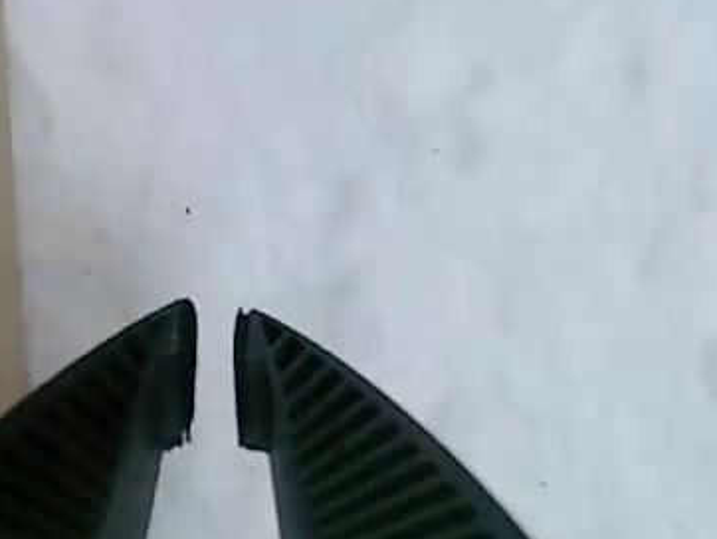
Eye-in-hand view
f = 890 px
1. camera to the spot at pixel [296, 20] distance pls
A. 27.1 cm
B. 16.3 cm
B. 16.3 cm
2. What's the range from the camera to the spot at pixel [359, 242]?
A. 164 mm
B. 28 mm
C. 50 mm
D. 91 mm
A. 164 mm
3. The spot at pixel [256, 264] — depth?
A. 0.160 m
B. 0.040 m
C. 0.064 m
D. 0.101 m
A. 0.160 m
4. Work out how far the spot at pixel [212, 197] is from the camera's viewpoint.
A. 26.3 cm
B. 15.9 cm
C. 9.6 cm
B. 15.9 cm
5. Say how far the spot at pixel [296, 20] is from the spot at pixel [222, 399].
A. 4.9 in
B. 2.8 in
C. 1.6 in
B. 2.8 in
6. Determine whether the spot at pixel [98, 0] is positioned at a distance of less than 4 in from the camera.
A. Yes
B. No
B. No
